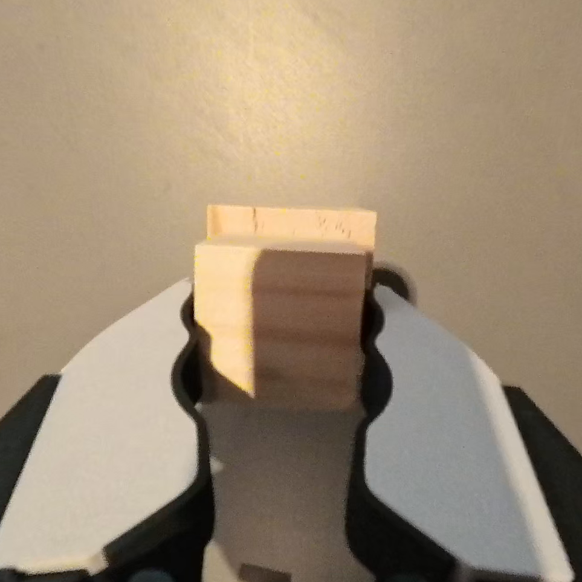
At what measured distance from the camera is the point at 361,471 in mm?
73

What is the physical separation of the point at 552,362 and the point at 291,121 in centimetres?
14.5

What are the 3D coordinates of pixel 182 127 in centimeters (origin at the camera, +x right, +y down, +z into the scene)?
(-4.1, -6.1, 19.1)

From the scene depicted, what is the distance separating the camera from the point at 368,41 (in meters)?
0.184

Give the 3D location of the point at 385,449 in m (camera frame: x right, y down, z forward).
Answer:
(0.015, 0.026, 0.077)

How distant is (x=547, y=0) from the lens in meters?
0.180

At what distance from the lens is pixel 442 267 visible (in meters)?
0.198

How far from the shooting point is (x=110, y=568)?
6.0 centimetres

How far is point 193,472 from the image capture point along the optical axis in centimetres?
7.1

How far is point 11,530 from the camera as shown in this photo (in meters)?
0.062

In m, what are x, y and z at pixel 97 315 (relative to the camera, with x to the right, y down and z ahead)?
(-0.082, 0.011, 0.206)

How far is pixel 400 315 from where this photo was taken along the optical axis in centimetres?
11.2

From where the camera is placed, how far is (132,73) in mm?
188
